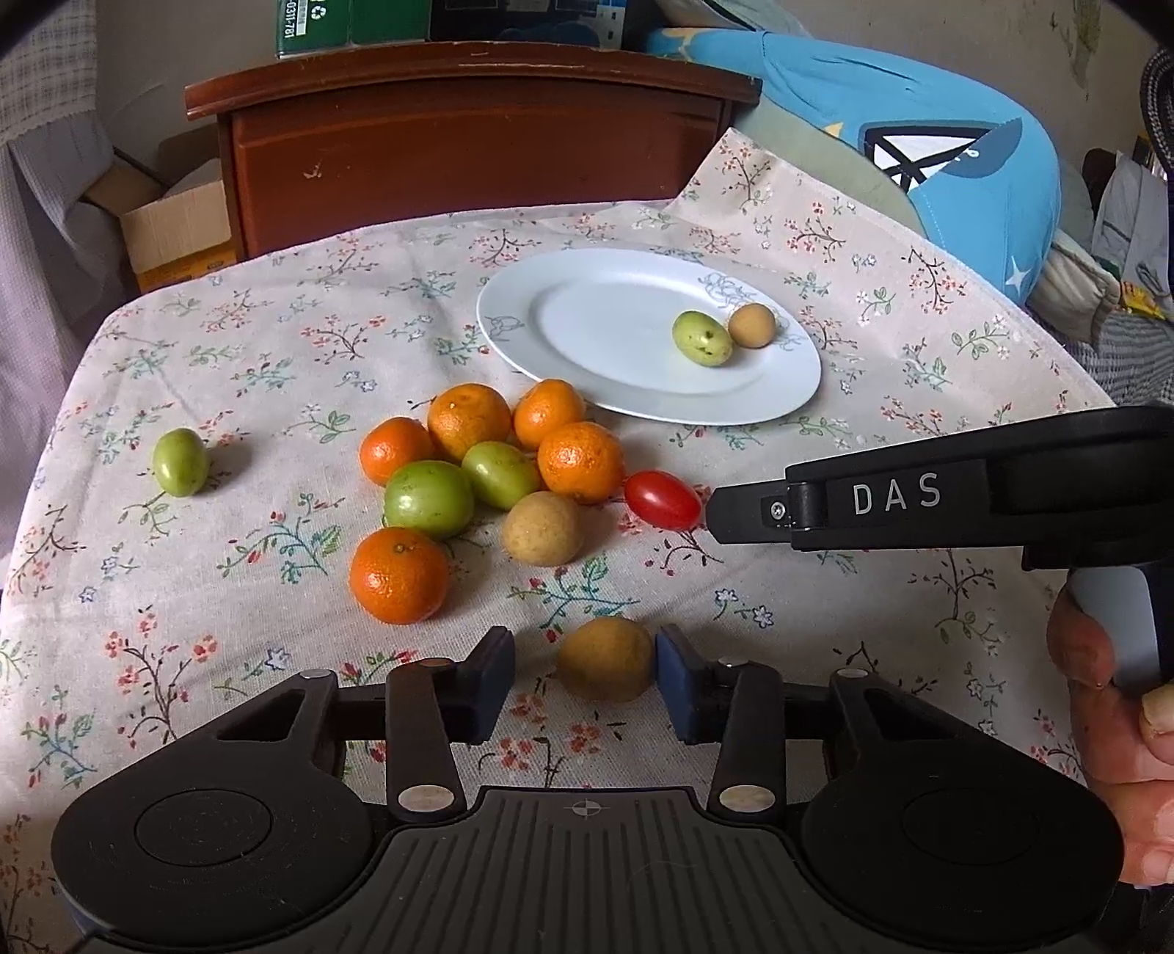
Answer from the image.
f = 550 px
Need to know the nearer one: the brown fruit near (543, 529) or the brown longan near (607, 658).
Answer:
The brown longan, I think.
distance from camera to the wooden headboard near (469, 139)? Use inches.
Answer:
It's roughly 14.3 inches from the lens.
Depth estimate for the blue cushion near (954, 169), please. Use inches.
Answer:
Its depth is about 10.5 inches.
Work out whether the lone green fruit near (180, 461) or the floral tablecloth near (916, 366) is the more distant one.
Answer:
The floral tablecloth.
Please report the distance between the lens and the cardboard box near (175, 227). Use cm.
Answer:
About 37.4 centimeters from the camera.
